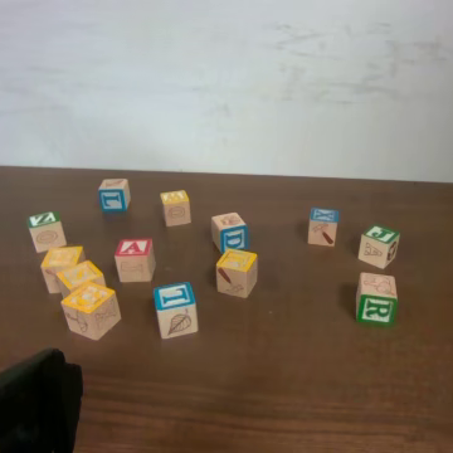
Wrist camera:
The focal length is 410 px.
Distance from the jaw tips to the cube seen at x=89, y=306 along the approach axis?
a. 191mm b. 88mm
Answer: a
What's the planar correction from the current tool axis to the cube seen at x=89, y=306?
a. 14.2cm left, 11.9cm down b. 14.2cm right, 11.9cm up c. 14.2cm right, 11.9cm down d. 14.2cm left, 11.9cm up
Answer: a
